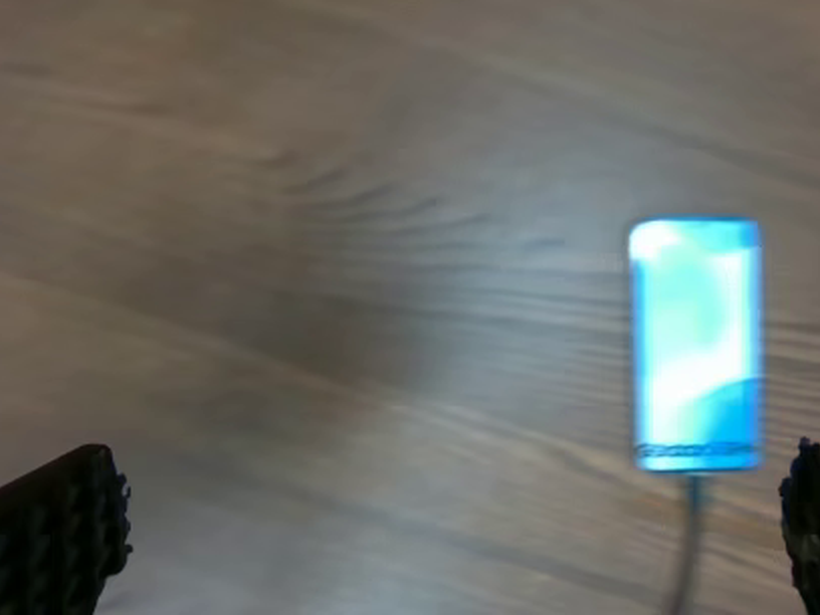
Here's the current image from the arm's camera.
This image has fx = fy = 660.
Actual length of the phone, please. 15.6 centimetres
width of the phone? 8.1 centimetres
